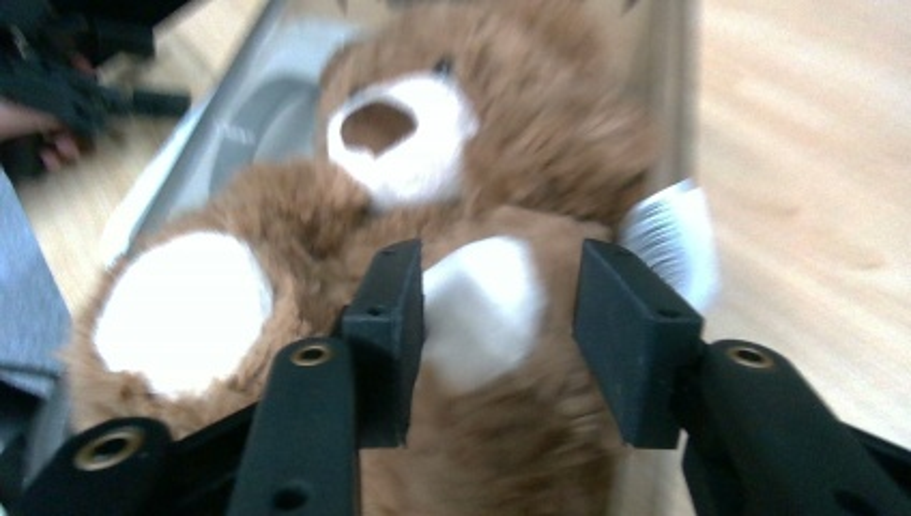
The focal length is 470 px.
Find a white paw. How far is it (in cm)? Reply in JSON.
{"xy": [194, 297], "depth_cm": 14.5}
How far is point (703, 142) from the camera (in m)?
0.273
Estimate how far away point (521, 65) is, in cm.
16.5
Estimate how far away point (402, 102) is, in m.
0.169
